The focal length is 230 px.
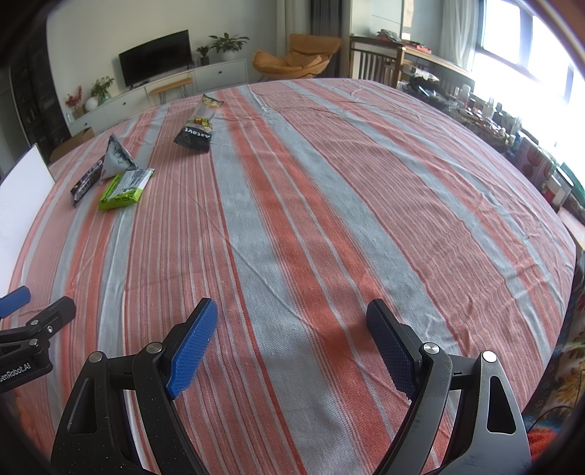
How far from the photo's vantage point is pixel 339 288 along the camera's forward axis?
12.9 cm

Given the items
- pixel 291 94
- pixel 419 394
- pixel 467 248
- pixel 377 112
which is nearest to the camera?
pixel 419 394

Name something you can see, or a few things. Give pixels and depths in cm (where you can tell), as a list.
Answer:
- white board (20, 194)
- white triangular pouch (116, 157): 20.6 cm
- flat green packet (126, 186): 18.6 cm
- long dark bag (199, 126): 25.0 cm
- dark brown chocolate bar (87, 181)

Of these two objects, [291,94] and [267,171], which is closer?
[267,171]

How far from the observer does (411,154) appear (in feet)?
0.763

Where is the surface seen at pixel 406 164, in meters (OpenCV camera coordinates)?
(0.130, -0.085, 0.216)

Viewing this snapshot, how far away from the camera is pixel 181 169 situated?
0.216 metres

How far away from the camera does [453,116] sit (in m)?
0.478

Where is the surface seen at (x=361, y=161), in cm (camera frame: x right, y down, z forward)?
(7.5, -8.4, 21.6)

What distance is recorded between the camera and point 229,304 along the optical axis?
4.86 inches

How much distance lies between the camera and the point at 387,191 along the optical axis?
0.185 m

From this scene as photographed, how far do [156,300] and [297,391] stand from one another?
10.2 cm

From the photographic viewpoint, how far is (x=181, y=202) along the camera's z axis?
0.595 ft

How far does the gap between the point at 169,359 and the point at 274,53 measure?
3.024 metres

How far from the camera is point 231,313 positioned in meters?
0.120

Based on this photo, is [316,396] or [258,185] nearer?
[316,396]

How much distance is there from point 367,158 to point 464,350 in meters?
0.201

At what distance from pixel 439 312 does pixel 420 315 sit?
0.052 ft
